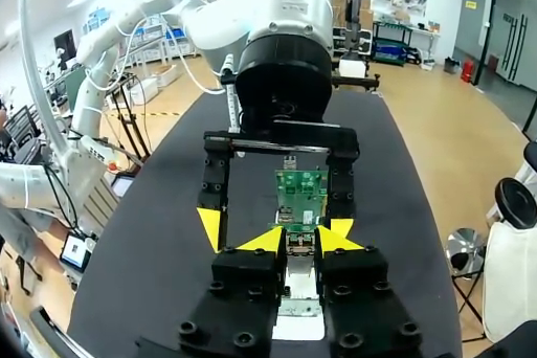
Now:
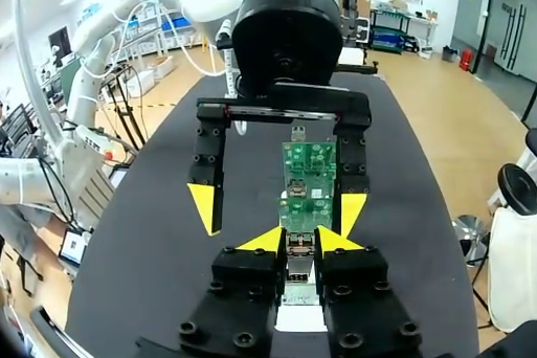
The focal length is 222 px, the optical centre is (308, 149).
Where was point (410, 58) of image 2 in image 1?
[412, 70]
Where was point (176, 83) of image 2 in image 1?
[179, 92]
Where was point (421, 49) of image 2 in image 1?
[423, 61]
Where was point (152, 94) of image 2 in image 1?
[155, 102]
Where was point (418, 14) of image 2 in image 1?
[420, 25]
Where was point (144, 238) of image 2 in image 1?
[148, 249]
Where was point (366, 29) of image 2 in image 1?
[369, 41]
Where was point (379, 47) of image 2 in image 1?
[381, 59]
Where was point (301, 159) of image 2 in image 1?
[293, 185]
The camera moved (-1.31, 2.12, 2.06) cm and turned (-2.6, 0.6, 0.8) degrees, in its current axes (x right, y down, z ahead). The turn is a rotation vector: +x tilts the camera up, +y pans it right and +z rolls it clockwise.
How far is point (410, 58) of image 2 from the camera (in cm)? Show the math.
Match in image 1: (412, 70)
Lens distortion: too large to triangulate
Depth by eye ≈ 336.4 cm
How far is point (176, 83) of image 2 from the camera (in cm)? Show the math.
Match in image 1: (179, 92)
Lens distortion: too large to triangulate
Depth by eye ≈ 254.5 cm
